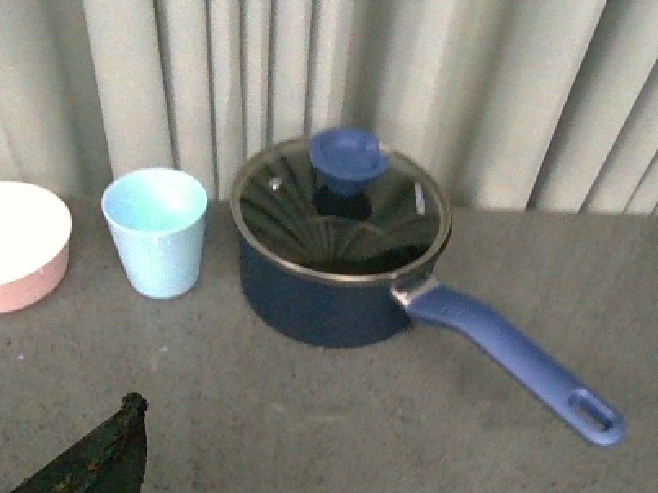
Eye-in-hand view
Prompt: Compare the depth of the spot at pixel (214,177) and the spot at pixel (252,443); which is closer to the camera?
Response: the spot at pixel (252,443)

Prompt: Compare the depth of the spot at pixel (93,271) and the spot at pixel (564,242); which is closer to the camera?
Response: the spot at pixel (93,271)

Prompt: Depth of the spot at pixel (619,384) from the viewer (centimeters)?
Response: roughly 50.2 centimeters

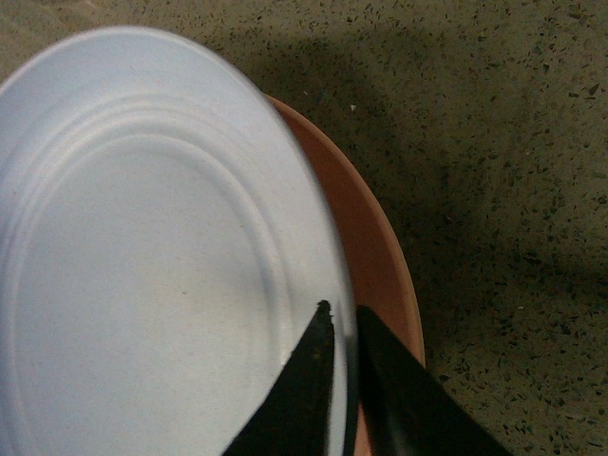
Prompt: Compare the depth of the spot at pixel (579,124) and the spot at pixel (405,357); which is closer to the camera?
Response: the spot at pixel (405,357)

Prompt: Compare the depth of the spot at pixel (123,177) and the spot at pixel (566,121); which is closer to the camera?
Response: the spot at pixel (566,121)

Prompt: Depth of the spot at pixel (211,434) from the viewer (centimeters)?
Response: roughly 12.4 centimeters

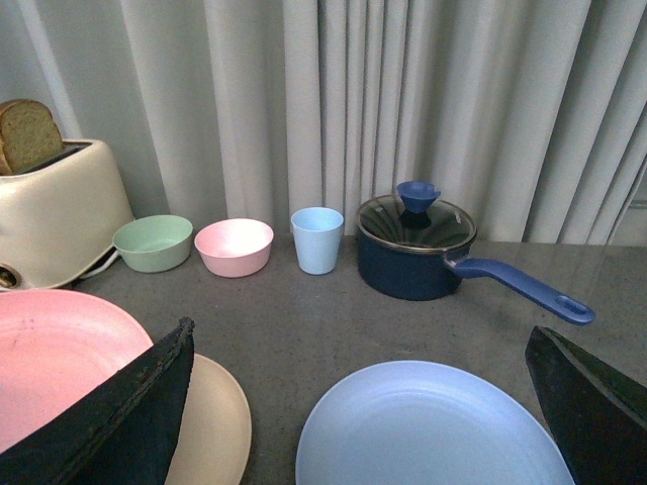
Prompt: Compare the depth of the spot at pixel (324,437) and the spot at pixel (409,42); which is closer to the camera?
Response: the spot at pixel (324,437)

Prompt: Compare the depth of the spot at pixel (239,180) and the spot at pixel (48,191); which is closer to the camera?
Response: the spot at pixel (48,191)

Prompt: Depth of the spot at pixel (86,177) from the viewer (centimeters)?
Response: roughly 58.8 centimeters

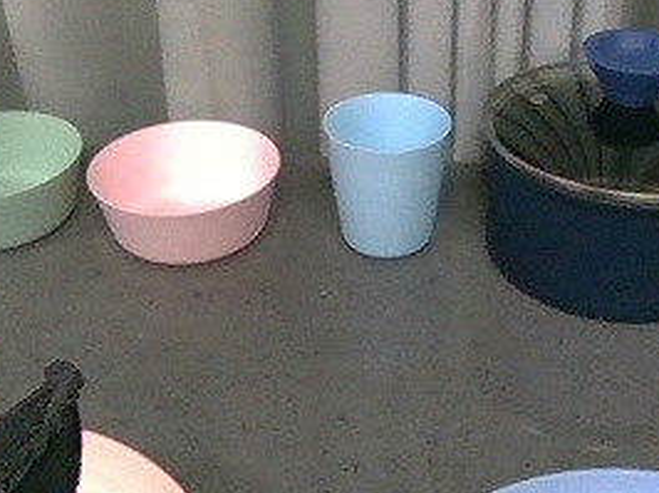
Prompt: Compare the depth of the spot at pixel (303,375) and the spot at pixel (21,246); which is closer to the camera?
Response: the spot at pixel (303,375)

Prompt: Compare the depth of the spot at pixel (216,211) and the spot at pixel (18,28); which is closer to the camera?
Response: the spot at pixel (216,211)

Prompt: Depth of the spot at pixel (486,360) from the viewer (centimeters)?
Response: roughly 52.4 centimeters

